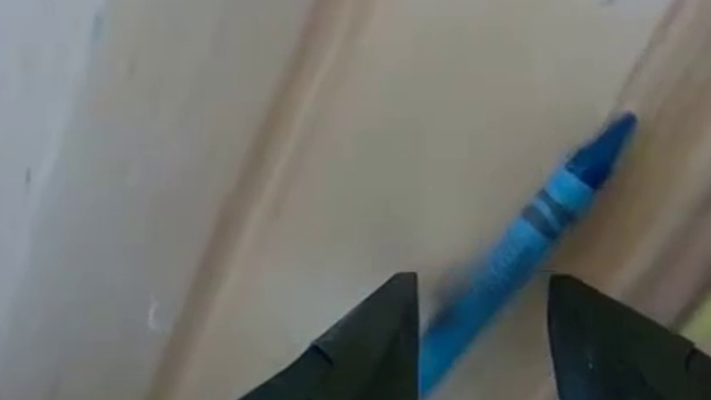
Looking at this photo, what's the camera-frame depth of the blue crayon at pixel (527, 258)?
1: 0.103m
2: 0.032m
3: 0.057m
1: 0.103m
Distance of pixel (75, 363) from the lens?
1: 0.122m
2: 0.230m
1: 0.122m
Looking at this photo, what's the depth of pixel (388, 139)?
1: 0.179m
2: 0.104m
2: 0.104m
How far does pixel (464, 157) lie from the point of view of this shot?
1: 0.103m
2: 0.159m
1: 0.103m
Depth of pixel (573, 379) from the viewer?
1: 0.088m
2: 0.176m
1: 0.088m
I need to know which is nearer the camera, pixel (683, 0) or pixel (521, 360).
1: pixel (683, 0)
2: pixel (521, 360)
1: pixel (683, 0)
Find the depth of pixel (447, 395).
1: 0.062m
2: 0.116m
2: 0.116m
